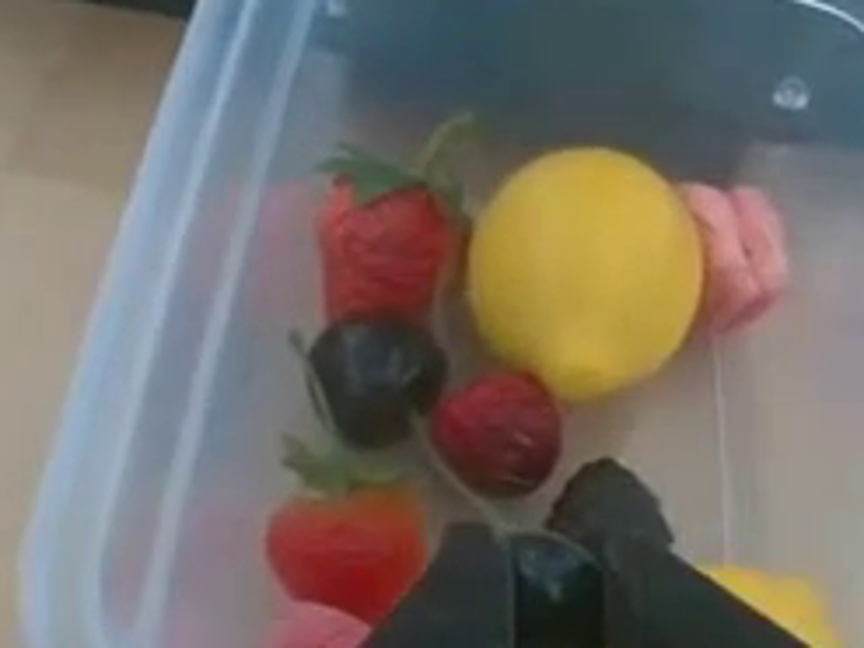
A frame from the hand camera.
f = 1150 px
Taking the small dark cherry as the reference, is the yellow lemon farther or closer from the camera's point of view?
farther

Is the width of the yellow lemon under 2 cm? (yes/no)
No

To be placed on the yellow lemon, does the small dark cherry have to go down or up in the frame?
up

